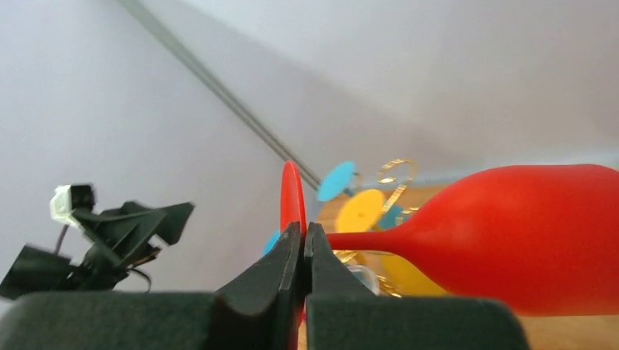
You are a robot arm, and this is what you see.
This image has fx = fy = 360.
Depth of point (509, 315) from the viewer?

3.2 cm

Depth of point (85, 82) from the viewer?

82.9 cm

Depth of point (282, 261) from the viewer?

9.8 cm

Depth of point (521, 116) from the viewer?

64.8 cm

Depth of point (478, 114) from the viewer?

69.2 cm

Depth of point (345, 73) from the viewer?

77.0 cm

